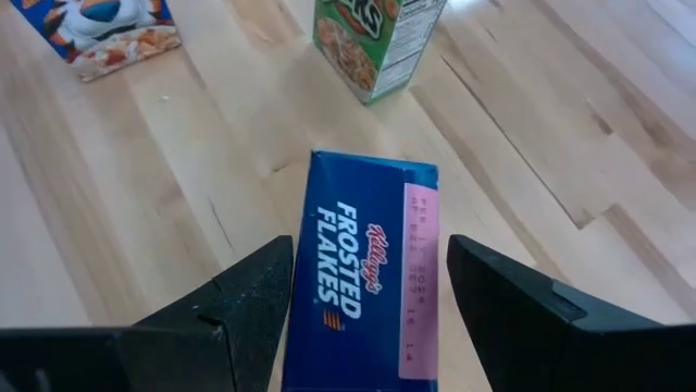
In the end effector's own frame, reaching the blue cereal box at x=361, y=347 takes a move of 0.2 in to the left, 0.6 in down and 0.9 in back.
The small green cardboard cereal box at x=371, y=32 has a depth from the camera of 8.2 in.
Aiming the end effector at the small green cardboard cereal box at x=371, y=32 requires, in the camera image, a move up.
